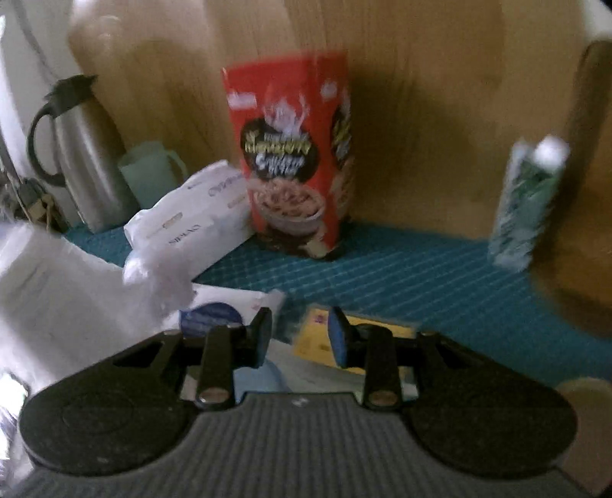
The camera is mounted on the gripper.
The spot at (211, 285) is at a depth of 27.0 cm.
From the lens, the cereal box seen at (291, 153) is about 23.5 cm away.
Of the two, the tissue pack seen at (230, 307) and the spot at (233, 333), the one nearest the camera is the spot at (233, 333).
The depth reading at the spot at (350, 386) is 17.7 cm.
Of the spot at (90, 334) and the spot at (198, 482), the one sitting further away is the spot at (90, 334).
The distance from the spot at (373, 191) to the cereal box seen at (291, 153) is 14.7 cm.
